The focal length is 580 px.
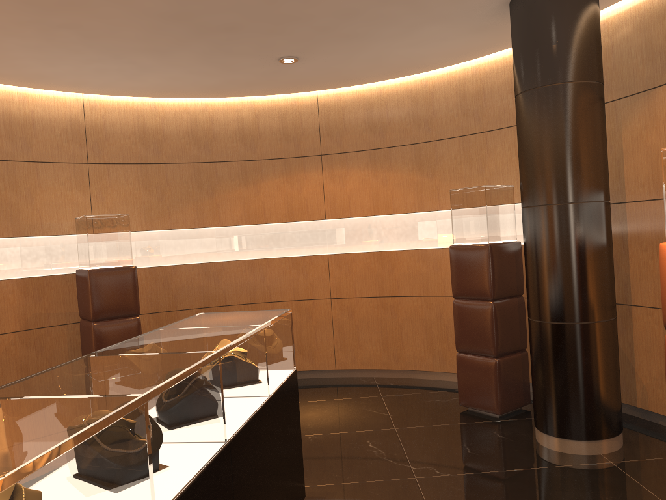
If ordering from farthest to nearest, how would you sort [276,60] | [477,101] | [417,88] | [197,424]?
[417,88]
[477,101]
[276,60]
[197,424]

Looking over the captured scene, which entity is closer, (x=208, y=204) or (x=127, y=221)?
(x=127, y=221)

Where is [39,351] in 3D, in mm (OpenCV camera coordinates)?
(-2933, 1010, 5761)

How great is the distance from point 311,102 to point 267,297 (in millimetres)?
2313

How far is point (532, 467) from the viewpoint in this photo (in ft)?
12.8

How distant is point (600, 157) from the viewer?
13.3 feet

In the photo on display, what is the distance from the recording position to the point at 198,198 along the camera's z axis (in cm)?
661

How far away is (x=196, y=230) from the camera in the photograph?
661 cm

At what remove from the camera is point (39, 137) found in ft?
19.1

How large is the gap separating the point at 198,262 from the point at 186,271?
166 mm

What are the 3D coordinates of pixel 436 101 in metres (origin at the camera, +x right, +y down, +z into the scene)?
(1.09, -1.58, 6.12)

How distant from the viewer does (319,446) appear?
4.56 m

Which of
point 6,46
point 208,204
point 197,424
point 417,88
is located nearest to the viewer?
point 197,424

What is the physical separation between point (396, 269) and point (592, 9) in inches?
129

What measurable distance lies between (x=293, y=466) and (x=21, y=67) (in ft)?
13.7

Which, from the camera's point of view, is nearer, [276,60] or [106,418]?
[106,418]

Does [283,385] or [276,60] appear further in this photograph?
[276,60]

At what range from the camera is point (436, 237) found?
6.22 m

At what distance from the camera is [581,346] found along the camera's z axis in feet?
13.2

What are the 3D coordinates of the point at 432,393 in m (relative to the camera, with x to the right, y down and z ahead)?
(1.00, 1.45, 5.84)

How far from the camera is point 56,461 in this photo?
4.19 feet

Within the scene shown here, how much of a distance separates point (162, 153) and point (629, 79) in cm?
468

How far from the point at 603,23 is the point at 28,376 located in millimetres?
4827
